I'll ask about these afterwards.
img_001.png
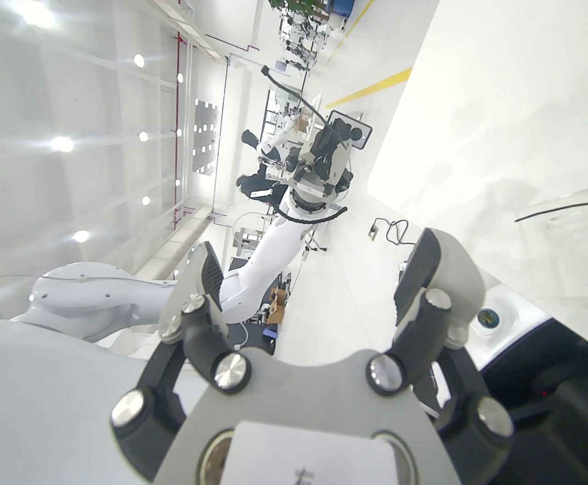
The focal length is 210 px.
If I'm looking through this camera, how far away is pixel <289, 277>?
The camera is 14.7ft from pixel <289, 277>.
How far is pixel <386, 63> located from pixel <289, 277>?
12.8ft or so.
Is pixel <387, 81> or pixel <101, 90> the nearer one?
Pixel <387, 81> is closer.
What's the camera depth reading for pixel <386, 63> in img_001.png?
Estimated at 7.3ft.
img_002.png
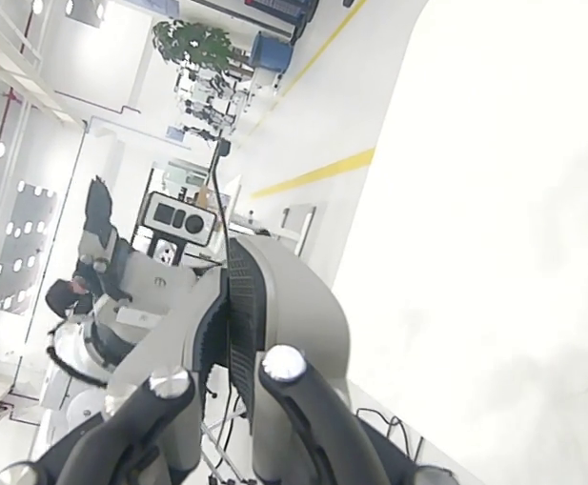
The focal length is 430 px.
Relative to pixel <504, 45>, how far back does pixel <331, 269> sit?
Roughly 6.7ft farther from the camera.
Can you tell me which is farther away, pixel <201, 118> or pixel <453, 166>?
Probably pixel <201, 118>.
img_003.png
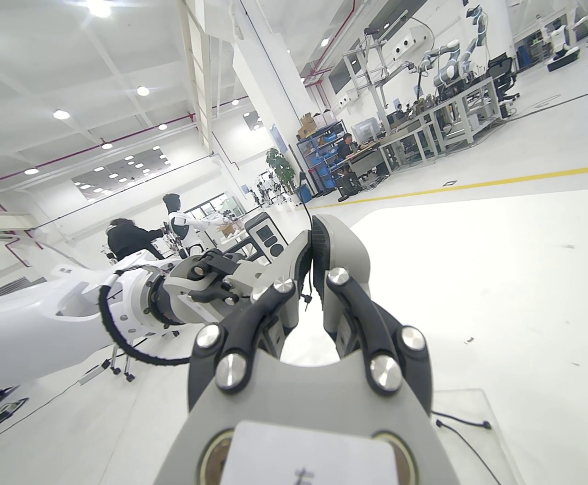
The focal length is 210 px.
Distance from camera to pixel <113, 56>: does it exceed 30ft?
nope
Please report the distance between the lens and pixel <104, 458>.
It's about 4.0ft away.
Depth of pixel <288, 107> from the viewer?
14.1ft.
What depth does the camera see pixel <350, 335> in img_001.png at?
The depth is 5.9ft.
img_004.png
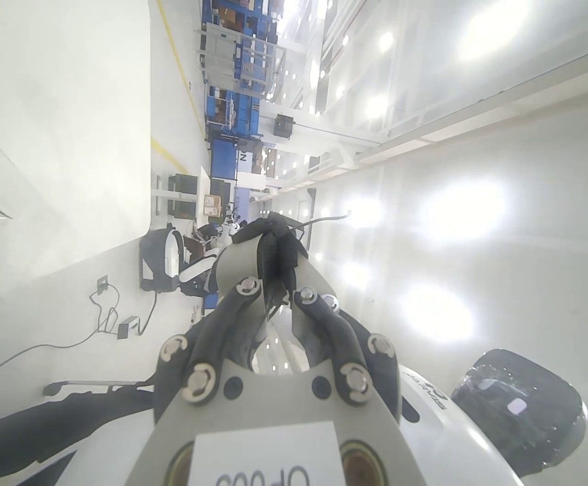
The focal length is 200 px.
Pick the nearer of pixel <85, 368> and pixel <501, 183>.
Should be pixel <85, 368>.
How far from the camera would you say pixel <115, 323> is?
I'd estimate 5.7ft.
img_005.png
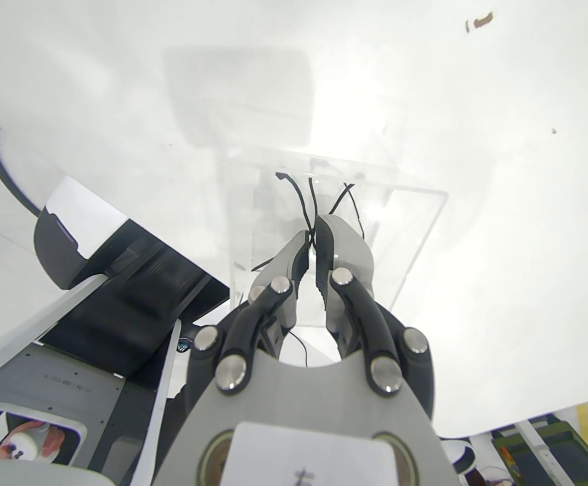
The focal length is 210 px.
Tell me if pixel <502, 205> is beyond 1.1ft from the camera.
nope
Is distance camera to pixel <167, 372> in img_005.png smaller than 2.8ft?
yep
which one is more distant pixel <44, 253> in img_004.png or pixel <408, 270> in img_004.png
The farther one is pixel <408, 270> in img_004.png.
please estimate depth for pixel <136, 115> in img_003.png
I'd estimate 18.0ft.
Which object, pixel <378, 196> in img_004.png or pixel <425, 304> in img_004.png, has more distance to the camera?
Pixel <378, 196> in img_004.png lies farther out.
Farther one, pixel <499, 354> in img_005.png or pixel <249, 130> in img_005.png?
Pixel <499, 354> in img_005.png, I'd say.
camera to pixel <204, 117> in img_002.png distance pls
It's roughly 20.3ft from the lens.
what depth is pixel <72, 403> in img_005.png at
It's roughly 1.1ft from the lens.
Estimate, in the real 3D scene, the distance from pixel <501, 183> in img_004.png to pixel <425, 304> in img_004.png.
That's roughly 8.2ft.
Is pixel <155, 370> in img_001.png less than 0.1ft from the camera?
nope
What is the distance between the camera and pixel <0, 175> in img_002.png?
That's 20.6ft.
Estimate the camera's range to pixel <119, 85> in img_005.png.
The camera is 0.3ft from pixel <119, 85> in img_005.png.
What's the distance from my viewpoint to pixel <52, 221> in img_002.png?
Estimated at 21.5ft.
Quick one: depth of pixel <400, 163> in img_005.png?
I'd say 0.4ft.
